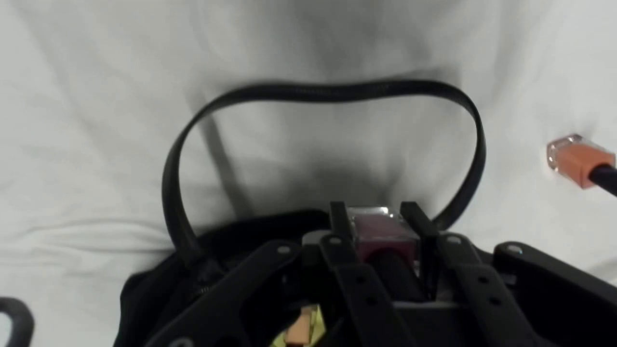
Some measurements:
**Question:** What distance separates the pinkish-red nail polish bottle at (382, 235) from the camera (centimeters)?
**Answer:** About 14.4 cm

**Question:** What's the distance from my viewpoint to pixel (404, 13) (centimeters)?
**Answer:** About 25.7 cm

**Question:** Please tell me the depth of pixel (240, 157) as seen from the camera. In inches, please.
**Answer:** About 11.9 in

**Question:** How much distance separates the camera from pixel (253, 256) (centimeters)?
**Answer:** About 11.7 cm

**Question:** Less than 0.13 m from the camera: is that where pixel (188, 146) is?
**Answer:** No

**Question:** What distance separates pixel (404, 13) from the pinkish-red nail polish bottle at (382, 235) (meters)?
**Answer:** About 0.186 m

